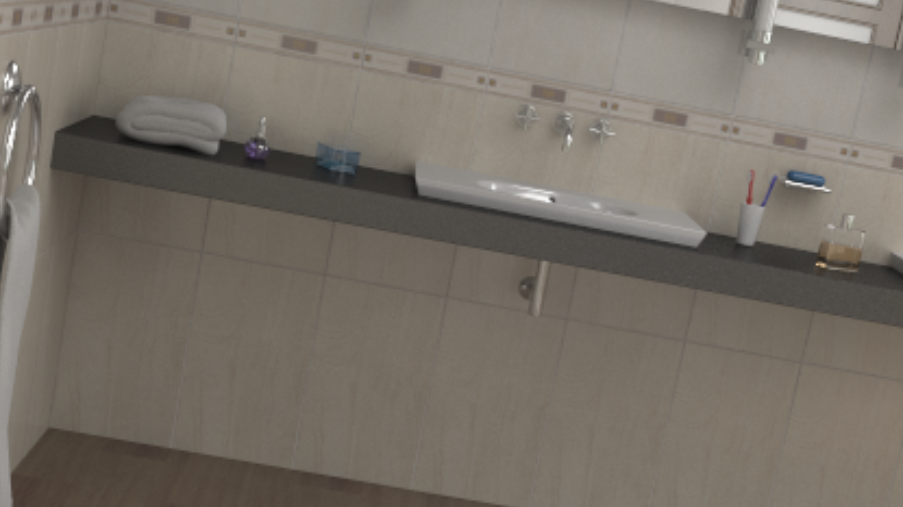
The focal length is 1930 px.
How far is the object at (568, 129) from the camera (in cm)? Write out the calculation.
Endpoints: (515, 120), (615, 135)
Actual span ≈ 24.0 cm
Span in pixels = √((615 - 515)² + (135 - 120)²) = 101 px
Depth = focal length × actual span / span in pixels = 1930 × 24.0 / 101 = 458.6 cm
